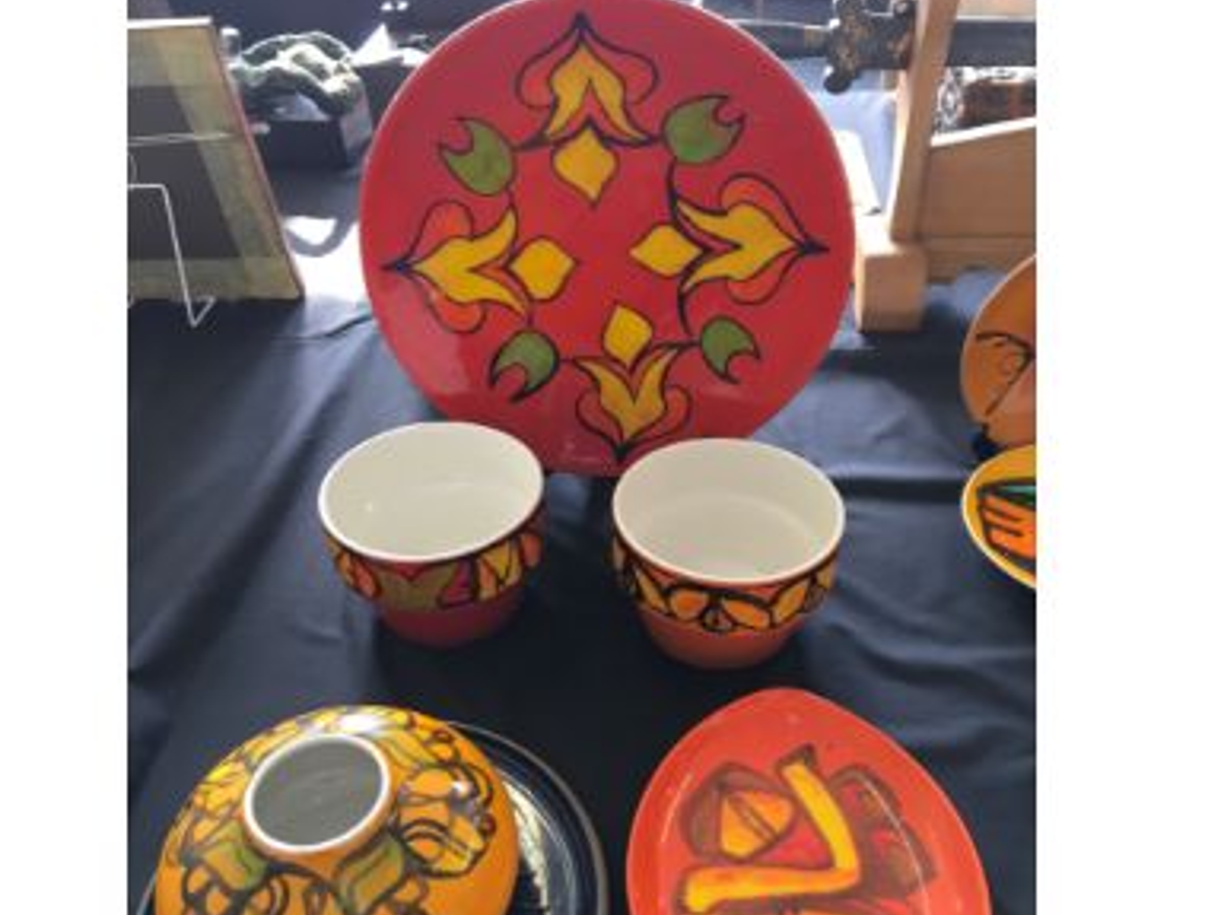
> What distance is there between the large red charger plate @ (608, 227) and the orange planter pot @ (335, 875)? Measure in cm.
It's about 48.3 centimeters.
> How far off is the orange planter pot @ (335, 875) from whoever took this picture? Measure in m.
About 0.585 meters.
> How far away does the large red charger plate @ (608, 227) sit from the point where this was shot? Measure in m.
I'd estimate 0.825 meters.
